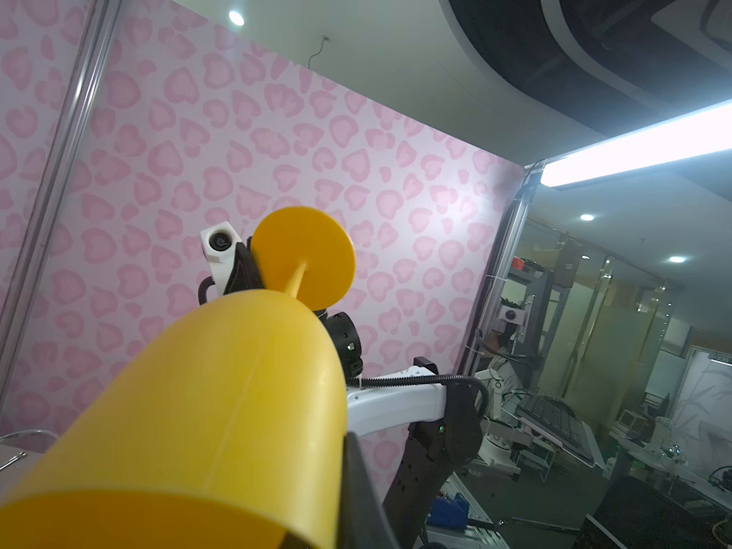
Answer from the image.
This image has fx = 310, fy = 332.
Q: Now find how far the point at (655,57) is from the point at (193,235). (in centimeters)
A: 257.8 cm or so.
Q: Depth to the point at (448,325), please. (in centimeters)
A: Maybe 84.8 cm.
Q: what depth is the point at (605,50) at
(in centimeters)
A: I'd estimate 191.3 cm.
